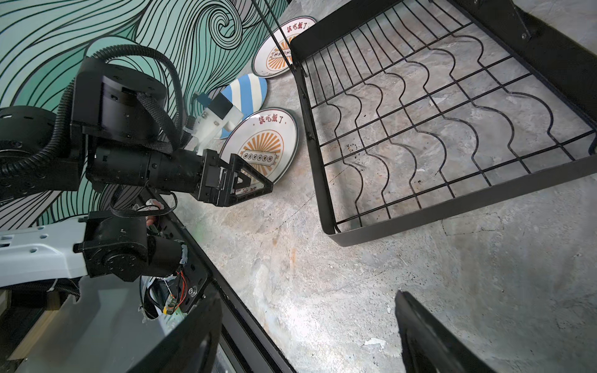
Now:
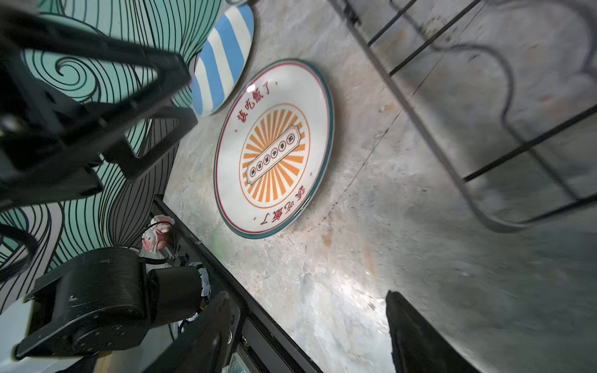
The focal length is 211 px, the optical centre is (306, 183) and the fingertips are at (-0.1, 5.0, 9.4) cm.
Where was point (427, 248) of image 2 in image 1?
[320, 253]
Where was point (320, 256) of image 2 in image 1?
[268, 249]
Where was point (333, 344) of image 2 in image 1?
[262, 299]
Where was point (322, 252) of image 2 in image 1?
[270, 247]
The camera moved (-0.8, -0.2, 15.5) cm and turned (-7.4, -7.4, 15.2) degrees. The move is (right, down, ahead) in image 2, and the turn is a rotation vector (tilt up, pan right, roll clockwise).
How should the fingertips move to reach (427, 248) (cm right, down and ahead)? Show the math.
Match in image 1: (320, 253)
Lens distortion: small
Corrected for the turn = (320, 253) rotated by (7.4, 7.4, -15.2) degrees = (361, 216)
Disparity in x = 361 - 427 = -66 px
Pixels from centre = 361 - 306 = 55 px
Depth = (focal length * move right - pixels from centre * move ahead) / disparity = (211 * (-0.8) - 55 * 15.5) / (-66) = (-168.8 - 852.5) / (-66) = -1021.3 / (-66) = 15.5 cm
Right of the camera ~ 8.9 cm
Down from the camera ~ 4.5 cm
From the fingertips = (right, down, depth) - fingertips = (8.9, 4.5, 15.5) - (-0.1, 5.0, 9.4) = (9.0, -0.5, 6.1) cm
If I closed now, would that point be between the fingertips? no
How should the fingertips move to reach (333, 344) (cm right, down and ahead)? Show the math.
Match in image 1: (262, 299)
Lens distortion: small
Corrected for the turn = (262, 299) rotated by (7.4, 7.4, -15.2) degrees = (317, 268)
Disparity in y = 268 - 344 = -76 px
Pixels from centre = 268 - 183 = 85 px
Depth = (focal length * move down - pixels from centre * move ahead) / disparity = (211 * (-0.2) - 85 * 15.5) / (-76) = (-42.2 - 1317.5) / (-76) = -1359.7 / (-76) = 17.9 cm
Right of the camera ~ 2.3 cm
Down from the camera ~ 12.9 cm
From the fingertips = (right, down, depth) - fingertips = (2.3, 12.9, 17.9) - (-0.1, 5.0, 9.4) = (2.4, 7.9, 8.5) cm
If I closed now, would that point be between the fingertips? no
